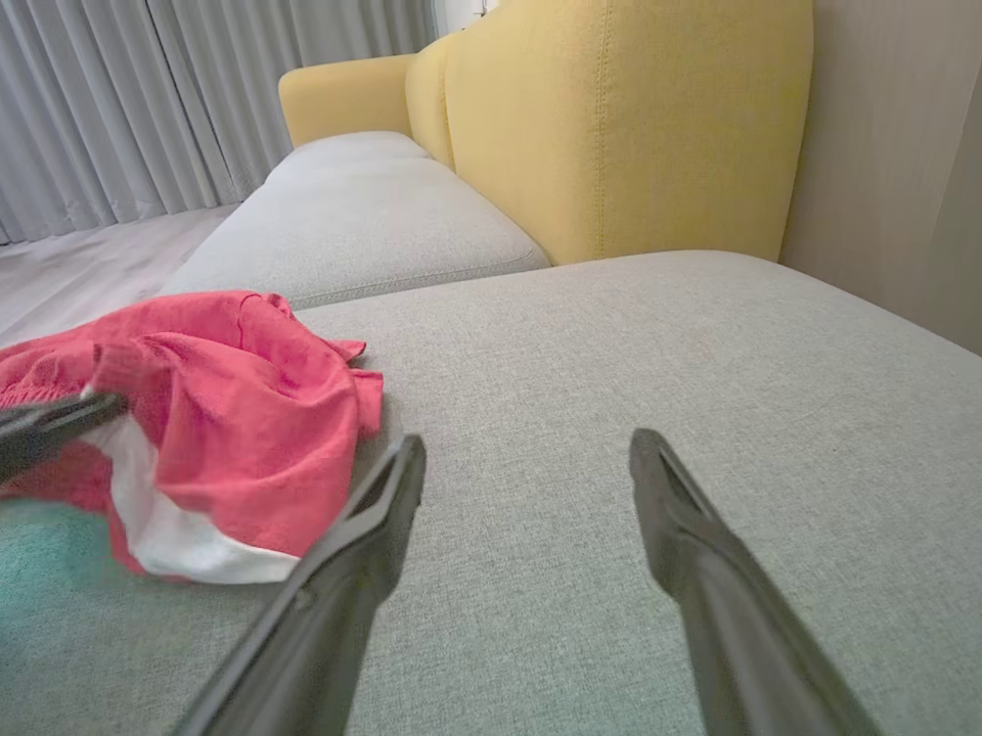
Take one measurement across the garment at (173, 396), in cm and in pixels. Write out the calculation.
Actual size ~ 12.9 cm
Edges: (107, 516), (232, 292)
Size in the image = sqrt((232 - 107)**2 + (516 - 292)**2) = 257 px
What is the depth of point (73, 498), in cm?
23.5
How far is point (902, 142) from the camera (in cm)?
54.2
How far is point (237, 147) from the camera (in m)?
3.145
